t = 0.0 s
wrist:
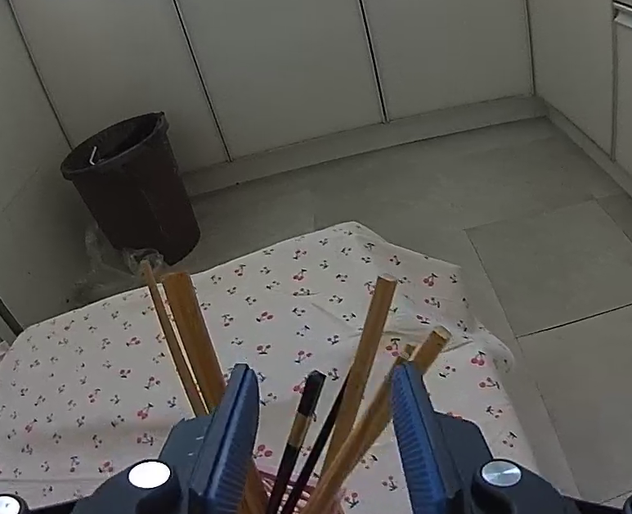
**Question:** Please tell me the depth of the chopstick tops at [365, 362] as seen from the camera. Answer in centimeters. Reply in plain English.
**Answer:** Around 20.8cm.

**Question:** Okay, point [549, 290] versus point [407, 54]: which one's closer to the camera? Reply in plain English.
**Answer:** It's point [549, 290].

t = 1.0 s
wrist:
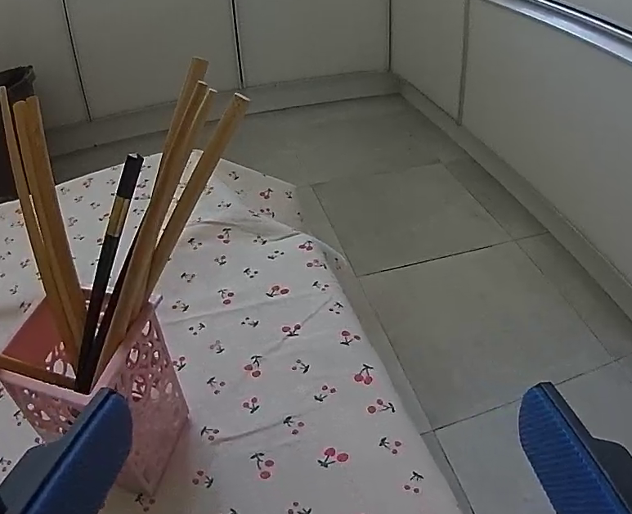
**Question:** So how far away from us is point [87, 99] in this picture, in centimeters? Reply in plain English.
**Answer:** Estimated at 113.5cm.

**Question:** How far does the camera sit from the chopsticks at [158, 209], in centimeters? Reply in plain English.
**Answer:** 23.0cm or so.

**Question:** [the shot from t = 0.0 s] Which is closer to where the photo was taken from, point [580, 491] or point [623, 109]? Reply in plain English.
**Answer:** That's point [580, 491].

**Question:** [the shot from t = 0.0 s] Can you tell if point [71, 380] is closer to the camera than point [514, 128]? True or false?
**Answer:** true

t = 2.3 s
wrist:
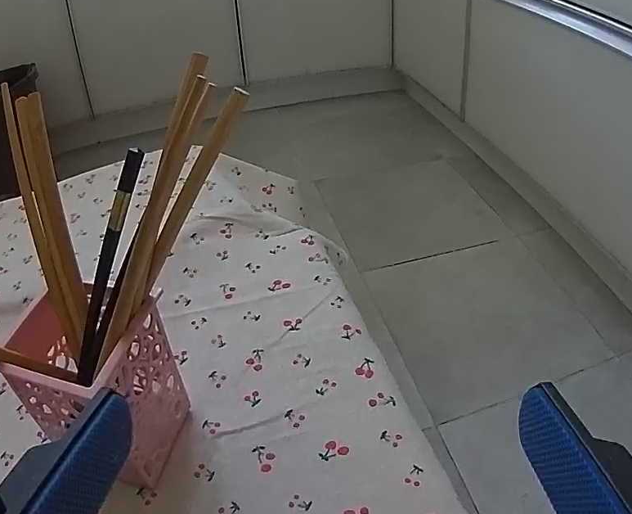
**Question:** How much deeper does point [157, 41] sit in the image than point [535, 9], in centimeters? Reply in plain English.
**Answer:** 43.1cm.

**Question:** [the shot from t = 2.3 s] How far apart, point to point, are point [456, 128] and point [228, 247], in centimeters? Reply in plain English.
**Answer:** Roughly 81.1cm in a straight line.

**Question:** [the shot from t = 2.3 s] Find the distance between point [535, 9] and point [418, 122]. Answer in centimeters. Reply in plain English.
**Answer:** 55.0cm or so.

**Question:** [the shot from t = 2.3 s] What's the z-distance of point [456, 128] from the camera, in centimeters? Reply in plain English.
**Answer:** 109.2cm, roughly.

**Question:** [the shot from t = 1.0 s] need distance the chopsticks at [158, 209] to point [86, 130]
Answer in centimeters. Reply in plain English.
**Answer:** approx 112.8cm

